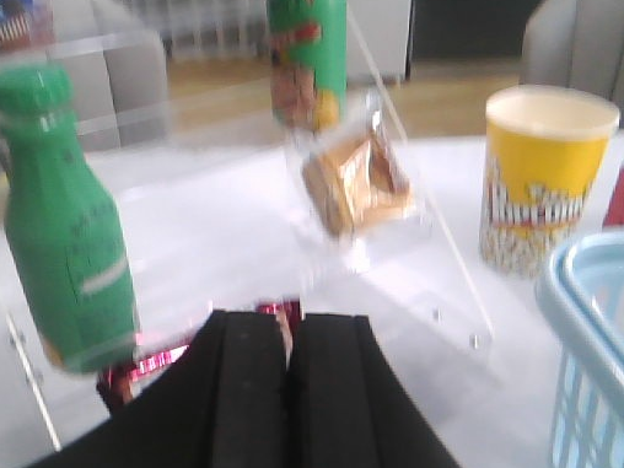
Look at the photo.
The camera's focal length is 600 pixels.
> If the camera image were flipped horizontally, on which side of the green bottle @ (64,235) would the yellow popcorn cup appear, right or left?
Left.
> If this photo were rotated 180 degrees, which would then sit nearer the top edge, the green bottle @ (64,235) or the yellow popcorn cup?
The green bottle.
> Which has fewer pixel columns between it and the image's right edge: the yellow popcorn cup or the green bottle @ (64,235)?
The yellow popcorn cup.
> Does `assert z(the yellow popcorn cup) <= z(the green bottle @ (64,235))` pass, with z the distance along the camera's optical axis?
No.
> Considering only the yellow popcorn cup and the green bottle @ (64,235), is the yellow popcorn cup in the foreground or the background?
The background.
